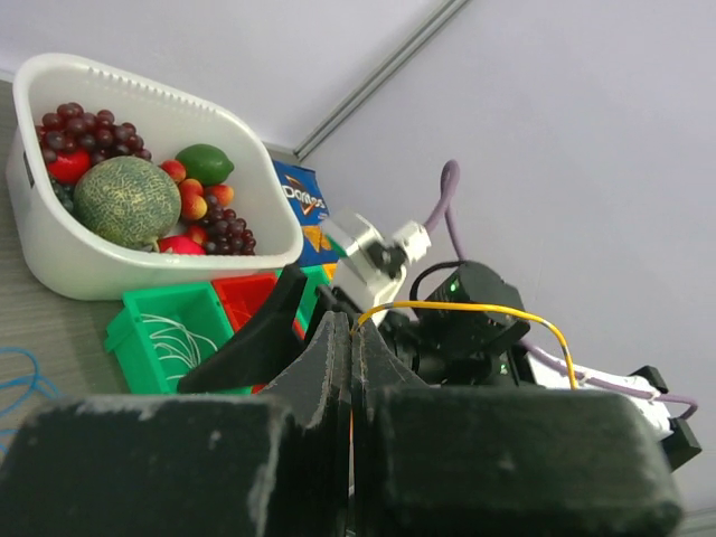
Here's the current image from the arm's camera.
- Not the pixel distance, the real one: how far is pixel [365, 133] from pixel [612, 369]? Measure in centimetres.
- About 70.6 cm
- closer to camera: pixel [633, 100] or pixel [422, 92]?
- Pixel [633, 100]
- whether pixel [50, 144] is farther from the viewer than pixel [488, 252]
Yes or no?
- No
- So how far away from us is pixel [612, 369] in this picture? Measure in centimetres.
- About 75.9 cm
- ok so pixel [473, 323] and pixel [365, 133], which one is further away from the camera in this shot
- Pixel [365, 133]
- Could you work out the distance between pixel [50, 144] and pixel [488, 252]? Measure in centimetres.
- About 72.5 cm
